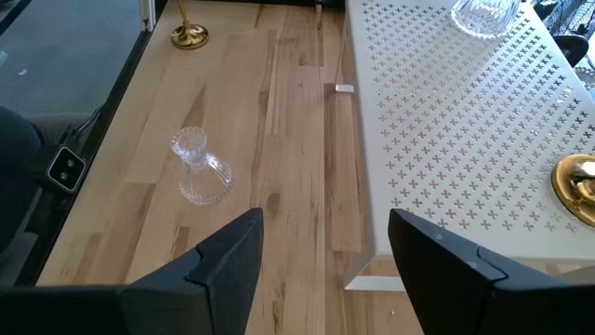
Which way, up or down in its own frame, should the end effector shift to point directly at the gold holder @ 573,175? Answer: Shift down.
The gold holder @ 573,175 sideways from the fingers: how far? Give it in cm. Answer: Best guess: 20.4 centimetres to the right.
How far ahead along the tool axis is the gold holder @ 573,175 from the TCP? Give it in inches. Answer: Approx. 4.9 inches.
